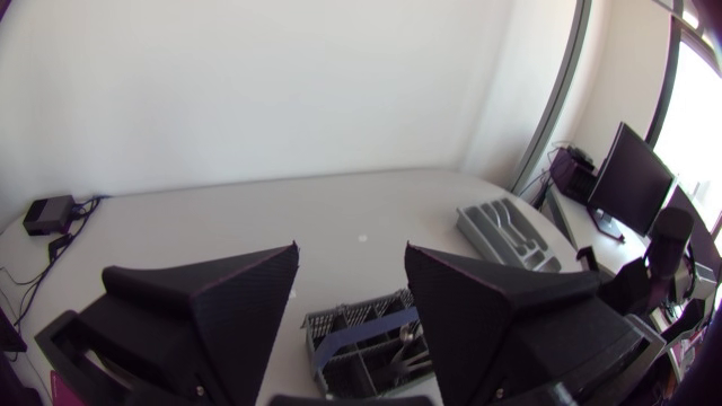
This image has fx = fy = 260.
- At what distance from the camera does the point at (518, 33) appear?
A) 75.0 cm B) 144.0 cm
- A
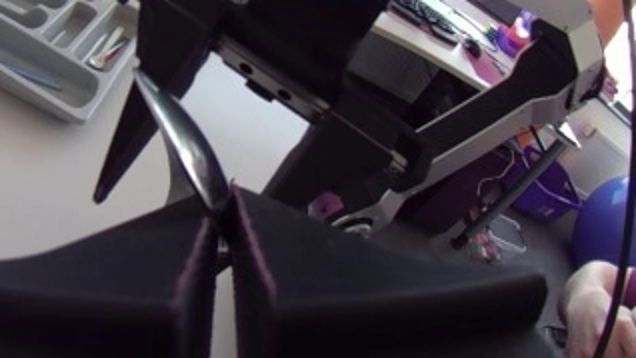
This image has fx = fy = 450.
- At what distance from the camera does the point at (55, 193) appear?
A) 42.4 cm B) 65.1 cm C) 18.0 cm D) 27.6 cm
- A
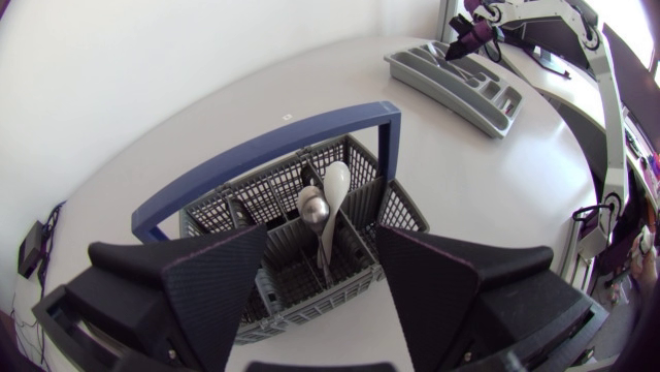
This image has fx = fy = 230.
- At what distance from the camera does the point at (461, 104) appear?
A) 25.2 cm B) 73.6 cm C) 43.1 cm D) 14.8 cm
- C
